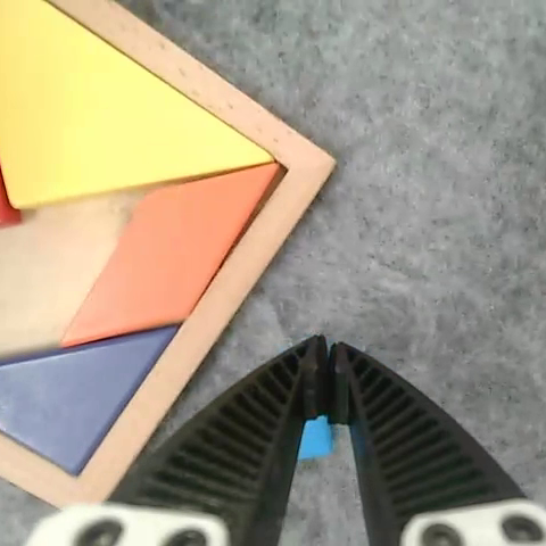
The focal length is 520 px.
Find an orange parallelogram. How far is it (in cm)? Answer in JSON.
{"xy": [163, 267], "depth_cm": 14.5}
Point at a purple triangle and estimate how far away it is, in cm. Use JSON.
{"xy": [72, 393], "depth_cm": 14.3}
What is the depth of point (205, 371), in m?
0.156
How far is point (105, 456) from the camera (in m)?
0.145
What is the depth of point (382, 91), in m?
0.159
